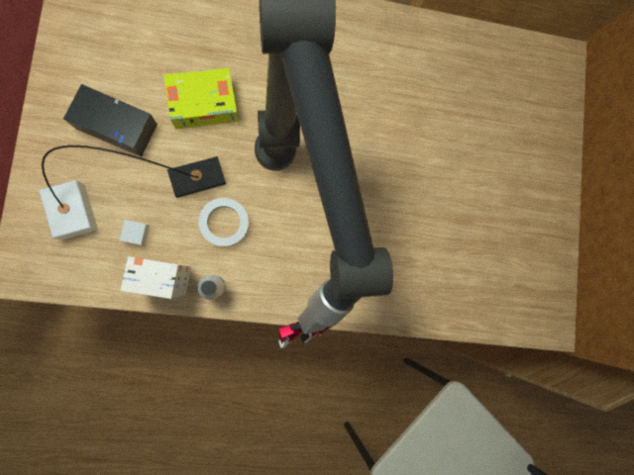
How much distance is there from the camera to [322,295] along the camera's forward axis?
2.234 feet

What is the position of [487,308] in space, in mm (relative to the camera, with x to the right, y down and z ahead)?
(439, 182, 1063)

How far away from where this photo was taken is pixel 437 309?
1.043 metres

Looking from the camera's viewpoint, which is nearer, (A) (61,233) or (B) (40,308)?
(A) (61,233)

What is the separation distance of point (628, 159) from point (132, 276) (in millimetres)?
1150

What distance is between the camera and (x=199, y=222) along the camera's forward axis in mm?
954

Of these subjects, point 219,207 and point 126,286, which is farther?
point 219,207

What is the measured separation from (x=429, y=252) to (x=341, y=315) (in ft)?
1.491

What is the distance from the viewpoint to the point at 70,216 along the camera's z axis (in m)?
0.891

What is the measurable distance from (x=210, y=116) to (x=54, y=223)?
1.335 ft

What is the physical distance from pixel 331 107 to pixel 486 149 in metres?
0.736

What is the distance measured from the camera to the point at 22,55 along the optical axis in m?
1.110

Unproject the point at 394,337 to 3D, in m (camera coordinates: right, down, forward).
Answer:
(0.348, 0.450, 1.851)

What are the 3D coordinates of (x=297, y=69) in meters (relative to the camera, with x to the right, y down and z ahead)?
(-0.023, -0.200, 0.492)

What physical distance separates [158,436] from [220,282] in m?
1.150

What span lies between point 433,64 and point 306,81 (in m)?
0.740

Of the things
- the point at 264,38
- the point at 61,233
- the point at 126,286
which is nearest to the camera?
the point at 264,38

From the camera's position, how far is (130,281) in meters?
0.783

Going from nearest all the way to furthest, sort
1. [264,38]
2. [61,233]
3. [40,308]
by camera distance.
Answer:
[264,38]
[61,233]
[40,308]

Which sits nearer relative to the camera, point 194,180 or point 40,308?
point 194,180

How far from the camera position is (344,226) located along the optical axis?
0.583 meters

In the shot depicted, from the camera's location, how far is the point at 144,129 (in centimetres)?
91.9

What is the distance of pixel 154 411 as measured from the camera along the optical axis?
1.678 meters
